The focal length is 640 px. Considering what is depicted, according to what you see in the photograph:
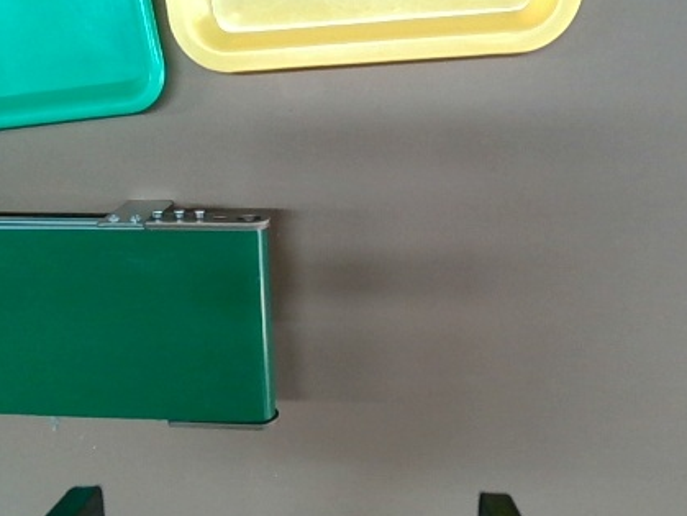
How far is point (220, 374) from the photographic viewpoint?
459 mm

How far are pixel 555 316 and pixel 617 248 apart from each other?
7.1 centimetres

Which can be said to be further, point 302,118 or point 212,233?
point 302,118

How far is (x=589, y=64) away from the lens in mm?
438

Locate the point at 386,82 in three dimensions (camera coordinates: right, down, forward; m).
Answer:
(0.030, -0.123, 0.451)

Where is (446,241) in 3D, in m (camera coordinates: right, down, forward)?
(0.079, -0.012, 0.486)

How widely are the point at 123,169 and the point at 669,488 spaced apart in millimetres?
532

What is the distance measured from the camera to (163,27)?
1.466 feet

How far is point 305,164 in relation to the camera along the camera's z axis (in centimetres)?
47.4

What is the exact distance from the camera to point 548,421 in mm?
534

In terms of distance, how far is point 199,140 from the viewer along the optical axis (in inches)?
18.60

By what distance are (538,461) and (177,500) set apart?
0.33m

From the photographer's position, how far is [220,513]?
589mm

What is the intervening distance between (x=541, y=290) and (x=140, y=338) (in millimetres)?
305

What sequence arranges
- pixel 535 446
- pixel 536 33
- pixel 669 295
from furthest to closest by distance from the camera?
pixel 535 446 > pixel 669 295 > pixel 536 33

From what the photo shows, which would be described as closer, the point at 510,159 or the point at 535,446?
the point at 510,159

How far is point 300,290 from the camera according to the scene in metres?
0.51

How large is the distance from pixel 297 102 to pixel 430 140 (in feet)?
0.33

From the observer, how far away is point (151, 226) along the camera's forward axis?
1.388 ft

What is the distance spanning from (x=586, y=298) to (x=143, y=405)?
0.35m

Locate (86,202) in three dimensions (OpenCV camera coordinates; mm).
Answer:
(-201, -43, 494)

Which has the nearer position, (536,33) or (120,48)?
(536,33)

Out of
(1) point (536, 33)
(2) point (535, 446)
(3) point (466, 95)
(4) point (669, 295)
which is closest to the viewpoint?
(1) point (536, 33)
